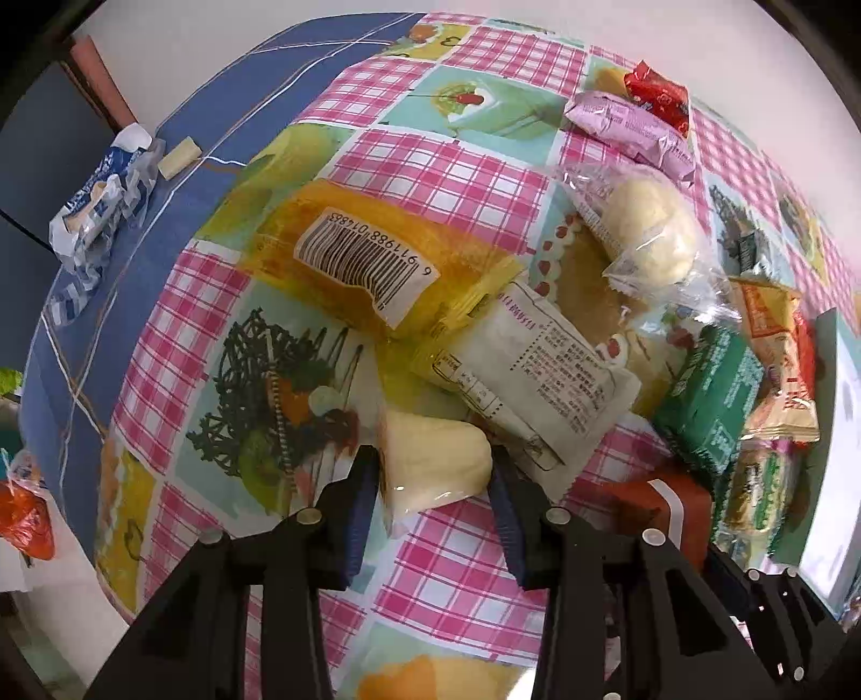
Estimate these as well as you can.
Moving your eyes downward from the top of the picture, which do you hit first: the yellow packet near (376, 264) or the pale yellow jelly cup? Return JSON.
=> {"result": "the yellow packet"}
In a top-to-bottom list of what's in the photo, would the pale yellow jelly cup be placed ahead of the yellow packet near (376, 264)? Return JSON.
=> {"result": "no"}
